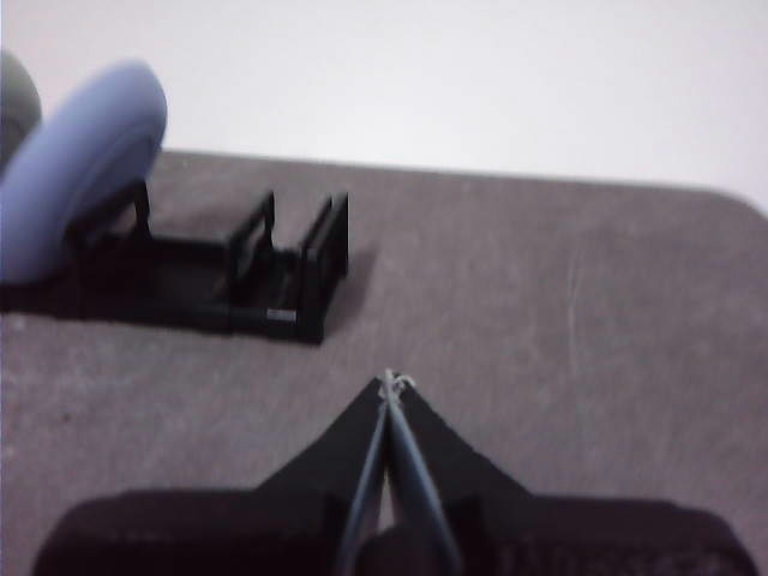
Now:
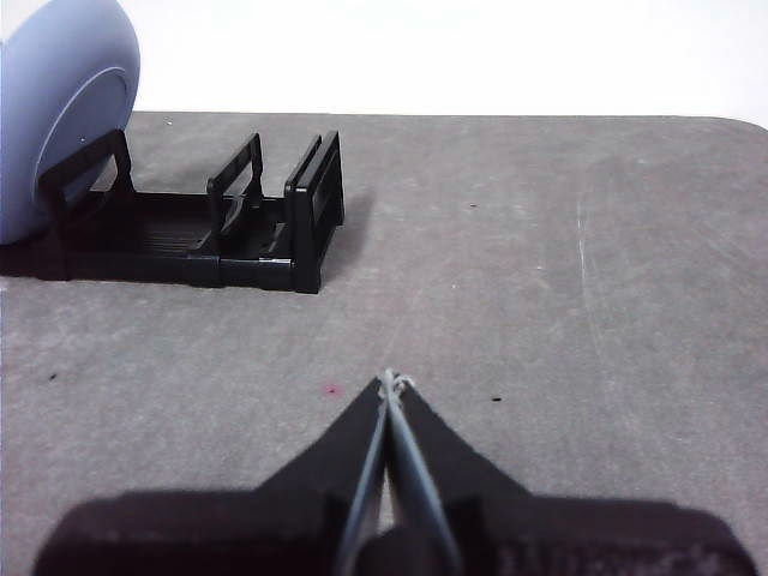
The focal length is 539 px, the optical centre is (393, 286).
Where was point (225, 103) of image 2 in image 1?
[239, 149]
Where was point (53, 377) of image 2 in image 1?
[66, 419]
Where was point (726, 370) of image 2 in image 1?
[701, 444]
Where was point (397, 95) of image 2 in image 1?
[404, 150]
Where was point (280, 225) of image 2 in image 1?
[288, 275]
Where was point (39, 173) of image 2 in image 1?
[66, 224]
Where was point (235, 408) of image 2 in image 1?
[238, 459]
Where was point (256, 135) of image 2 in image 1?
[270, 193]
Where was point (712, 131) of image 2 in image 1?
[701, 202]
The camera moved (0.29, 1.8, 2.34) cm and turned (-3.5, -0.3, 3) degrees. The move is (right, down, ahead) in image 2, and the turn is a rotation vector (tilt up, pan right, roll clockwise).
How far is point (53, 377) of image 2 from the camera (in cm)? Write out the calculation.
Match in image 1: (66, 419)
Lens distortion: small
Corrected for the turn = (66, 419) rotated by (3.5, 0.3, -3) degrees = (81, 401)
Disparity in x = 81 - 53 = 28 px
Pixels from centre = 81 - 393 = -312 px
Depth = (focal length * move right - pixels from centre * move ahead) / disparity = (539 * 0.29 - (-312) * 2.34) / 28 = (156.31 - (-730.08)) / 28 = 886.39 / 28 = 31.7 cm
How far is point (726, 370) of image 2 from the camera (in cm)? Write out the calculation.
Match in image 1: (701, 444)
Lens distortion: small
Corrected for the turn = (701, 444) rotated by (3.5, 0.3, -3) degrees = (707, 393)
Disparity in y = 393 - 370 = 23 px
Pixels from centre = 393 - 286 = 107 px
Depth = (focal length * move down - pixels from centre * move ahead) / disparity = (539 * 1.8 - 107 * 2.34) / 23 = (970.2 - 250.38) / 23 = 719.82 / 23 = 31.3 cm
